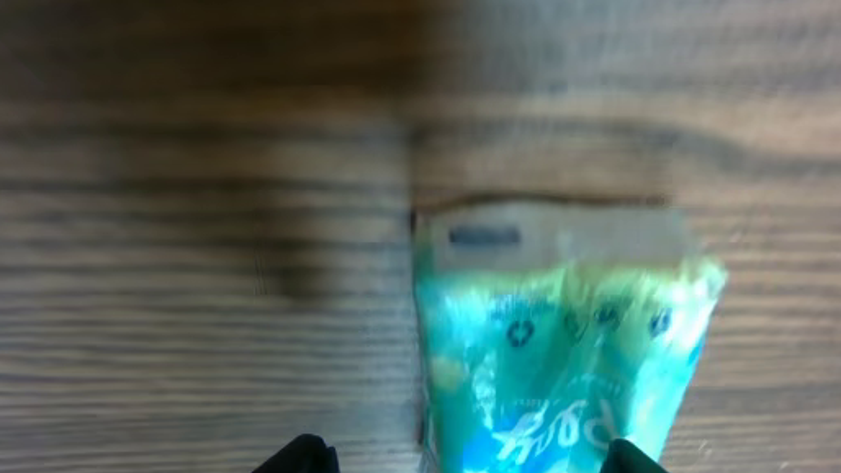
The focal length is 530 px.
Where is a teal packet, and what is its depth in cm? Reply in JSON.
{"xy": [570, 288], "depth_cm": 8.5}
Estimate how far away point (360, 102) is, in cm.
9.1
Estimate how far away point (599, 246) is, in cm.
9.2
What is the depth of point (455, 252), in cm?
8.8
